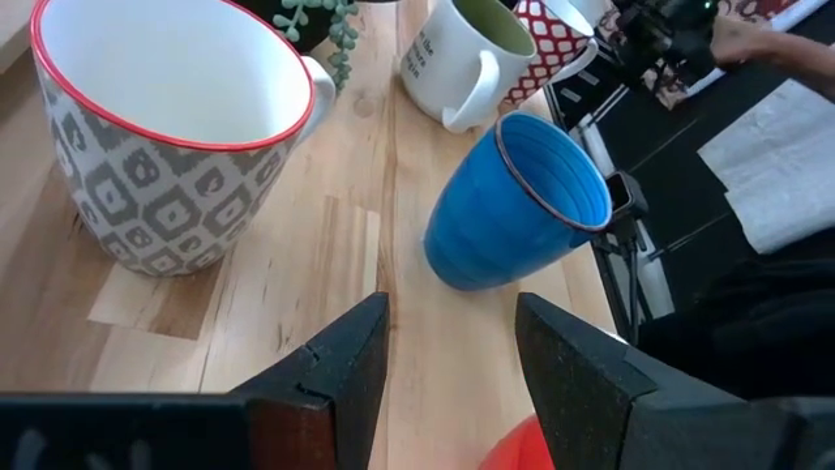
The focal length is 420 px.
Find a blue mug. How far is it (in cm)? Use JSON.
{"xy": [523, 206], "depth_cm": 21.7}
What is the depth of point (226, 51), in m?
0.174
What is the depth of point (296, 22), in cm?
29.5
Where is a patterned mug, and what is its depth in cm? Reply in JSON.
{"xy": [184, 110], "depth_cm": 18.6}
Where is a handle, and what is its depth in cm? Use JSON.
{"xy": [462, 118], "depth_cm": 35.0}
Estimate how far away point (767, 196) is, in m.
1.720
